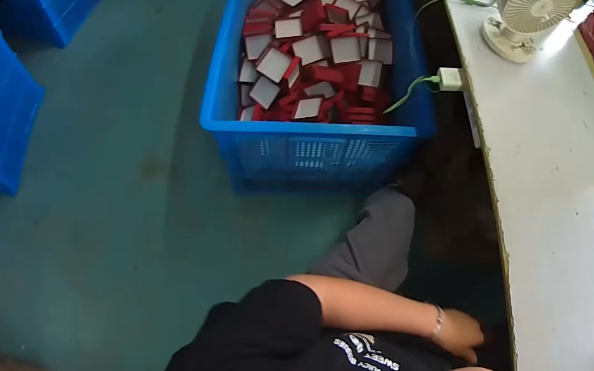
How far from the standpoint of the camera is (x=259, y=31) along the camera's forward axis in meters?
1.10

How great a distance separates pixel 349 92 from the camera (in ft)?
3.67

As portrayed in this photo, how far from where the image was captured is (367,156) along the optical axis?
0.97m

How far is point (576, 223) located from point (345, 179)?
72.4cm

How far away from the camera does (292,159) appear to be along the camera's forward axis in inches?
39.58

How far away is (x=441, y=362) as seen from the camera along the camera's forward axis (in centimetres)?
48.9

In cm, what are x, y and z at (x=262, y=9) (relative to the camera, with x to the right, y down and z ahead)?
(-14.8, -61.4, 112.7)

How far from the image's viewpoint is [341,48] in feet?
3.50

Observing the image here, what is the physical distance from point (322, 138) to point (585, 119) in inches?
25.33

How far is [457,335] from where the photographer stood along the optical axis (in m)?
0.47

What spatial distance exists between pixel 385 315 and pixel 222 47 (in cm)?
76.6

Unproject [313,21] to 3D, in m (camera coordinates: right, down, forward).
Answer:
(0.036, -0.545, 1.076)

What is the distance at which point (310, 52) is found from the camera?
3.617 feet

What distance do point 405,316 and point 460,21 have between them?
59.8 centimetres

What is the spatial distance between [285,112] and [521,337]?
0.89 meters

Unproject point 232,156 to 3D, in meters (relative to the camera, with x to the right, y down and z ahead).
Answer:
(-0.188, -0.081, 0.994)

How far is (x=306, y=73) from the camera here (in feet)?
3.59
